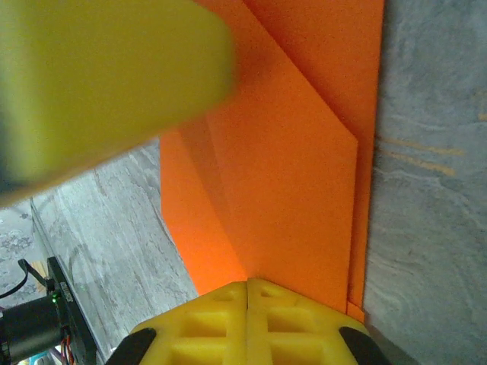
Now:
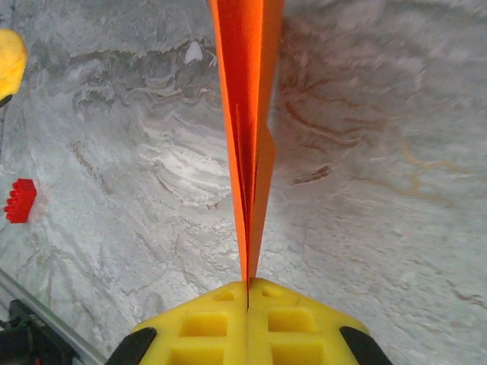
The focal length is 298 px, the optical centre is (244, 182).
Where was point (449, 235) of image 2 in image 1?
out of view
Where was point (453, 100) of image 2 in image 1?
out of view
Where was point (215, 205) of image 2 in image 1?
hidden
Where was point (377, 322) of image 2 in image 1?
out of view
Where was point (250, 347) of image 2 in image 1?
on the gripper
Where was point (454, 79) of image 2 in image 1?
out of view
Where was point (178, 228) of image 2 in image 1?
hidden
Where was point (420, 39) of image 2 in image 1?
out of view
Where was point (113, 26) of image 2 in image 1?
out of view
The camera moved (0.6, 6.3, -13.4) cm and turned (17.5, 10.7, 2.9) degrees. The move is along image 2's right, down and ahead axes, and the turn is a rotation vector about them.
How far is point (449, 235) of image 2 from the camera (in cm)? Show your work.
Match in image 1: out of view, so can't triangulate
Depth by eye ≈ 13.1 cm
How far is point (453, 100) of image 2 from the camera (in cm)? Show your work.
Match in image 1: out of view, so can't triangulate
Depth by eye ≈ 13.3 cm
